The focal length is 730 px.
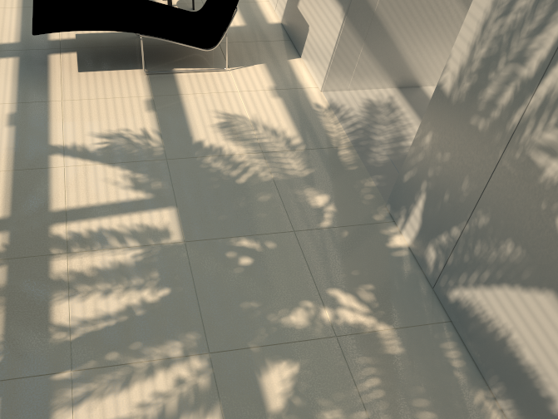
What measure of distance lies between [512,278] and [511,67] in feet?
4.18

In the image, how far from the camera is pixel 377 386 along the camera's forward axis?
4.26m

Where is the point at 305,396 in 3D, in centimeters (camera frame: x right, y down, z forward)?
(16, 110, 417)

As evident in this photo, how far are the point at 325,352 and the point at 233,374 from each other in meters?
0.60

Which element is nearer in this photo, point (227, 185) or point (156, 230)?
point (156, 230)

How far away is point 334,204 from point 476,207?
1.41 m

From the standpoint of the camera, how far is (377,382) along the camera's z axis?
4287mm

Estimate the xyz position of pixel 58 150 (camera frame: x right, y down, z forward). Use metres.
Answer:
(-1.83, -0.47, 6.23)

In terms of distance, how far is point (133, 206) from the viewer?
5638 millimetres

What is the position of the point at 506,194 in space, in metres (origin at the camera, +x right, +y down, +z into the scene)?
(1.37, -0.09, 4.37)

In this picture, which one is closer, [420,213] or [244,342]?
[244,342]

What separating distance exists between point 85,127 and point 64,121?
21 centimetres

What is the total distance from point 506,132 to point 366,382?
173 centimetres

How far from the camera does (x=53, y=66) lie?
750cm

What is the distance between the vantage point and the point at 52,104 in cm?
687

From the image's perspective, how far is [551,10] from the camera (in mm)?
4205

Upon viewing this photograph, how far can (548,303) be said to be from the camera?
3.89 metres

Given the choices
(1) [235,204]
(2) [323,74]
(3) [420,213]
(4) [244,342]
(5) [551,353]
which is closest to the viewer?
(5) [551,353]

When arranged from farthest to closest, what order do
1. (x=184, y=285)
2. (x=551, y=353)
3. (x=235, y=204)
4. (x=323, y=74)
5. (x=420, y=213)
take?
(x=323, y=74)
(x=235, y=204)
(x=420, y=213)
(x=184, y=285)
(x=551, y=353)

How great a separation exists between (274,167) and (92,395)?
8.98 ft

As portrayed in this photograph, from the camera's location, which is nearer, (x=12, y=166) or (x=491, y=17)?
(x=491, y=17)

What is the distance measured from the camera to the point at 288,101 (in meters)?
7.18

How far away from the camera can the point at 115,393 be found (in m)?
4.12
